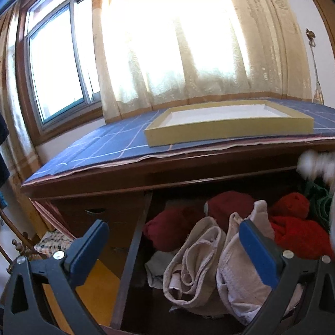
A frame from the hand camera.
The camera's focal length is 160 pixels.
How far does the camera sit from the wooden dresser seen at (167,169) in cm? A rough figure will do.
roughly 22 cm
Checking: how far is the wooden dresser seen at (167,169) from the open drawer seen at (131,247) in cm? A rough figure will do.
roughly 12 cm
Give me the range from the camera to the surface at (259,83). (in cm) A rough figure will do.
roughly 59 cm
For this image, determine the depth of the shallow yellow-rimmed tray seen at (229,128). (in cm) A rough figure will do.
roughly 22 cm
